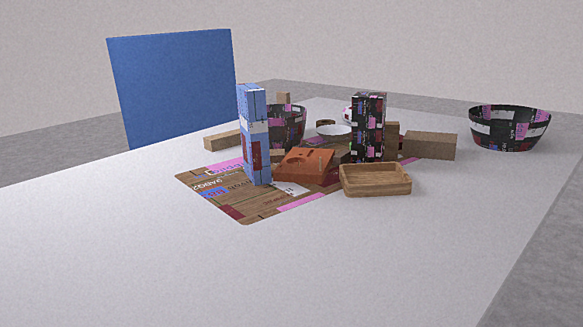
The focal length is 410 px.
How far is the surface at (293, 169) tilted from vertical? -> 89°
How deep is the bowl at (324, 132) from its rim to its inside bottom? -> 2.6 cm
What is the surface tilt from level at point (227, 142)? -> 90°
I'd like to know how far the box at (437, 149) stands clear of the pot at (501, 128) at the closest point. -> 7.2 cm
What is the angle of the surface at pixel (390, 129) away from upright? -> 2°
